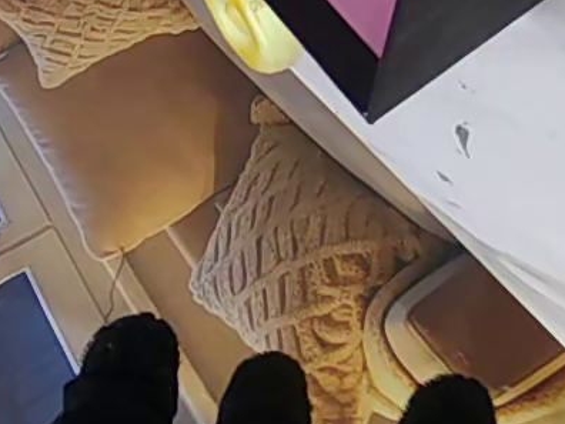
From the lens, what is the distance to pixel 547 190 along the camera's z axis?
14.03 inches

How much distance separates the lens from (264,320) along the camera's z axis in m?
0.593

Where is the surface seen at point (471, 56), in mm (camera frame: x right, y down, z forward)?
(76, -64, 333)

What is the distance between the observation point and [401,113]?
0.445 m

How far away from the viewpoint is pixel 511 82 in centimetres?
32.2

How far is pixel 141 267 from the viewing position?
645 mm

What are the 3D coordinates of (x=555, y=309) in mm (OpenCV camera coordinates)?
(141, 51, 433)

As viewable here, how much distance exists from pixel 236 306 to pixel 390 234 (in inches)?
5.20

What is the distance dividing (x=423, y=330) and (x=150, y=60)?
40.0cm

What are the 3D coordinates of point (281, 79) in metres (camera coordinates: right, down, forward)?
(-0.003, -0.119, 0.700)

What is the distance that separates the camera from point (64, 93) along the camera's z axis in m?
0.781

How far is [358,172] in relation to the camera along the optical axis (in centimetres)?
65.2

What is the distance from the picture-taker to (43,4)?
2.836 ft

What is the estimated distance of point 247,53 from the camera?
0.485 metres
